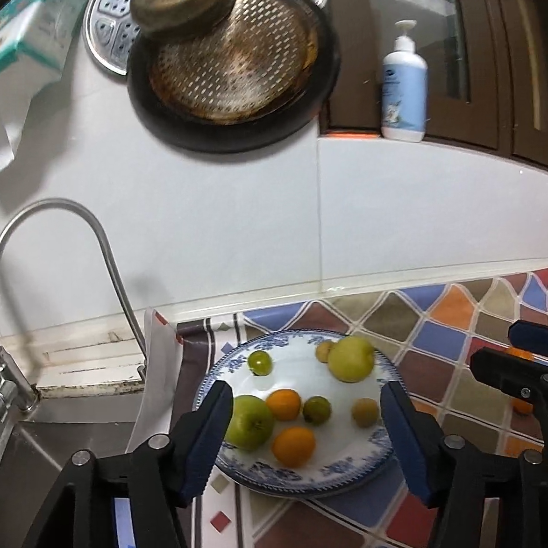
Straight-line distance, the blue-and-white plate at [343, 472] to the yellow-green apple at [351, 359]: 11 centimeters.
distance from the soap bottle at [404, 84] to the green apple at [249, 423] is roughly 42 centimeters
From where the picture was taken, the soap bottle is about 27 centimeters away.
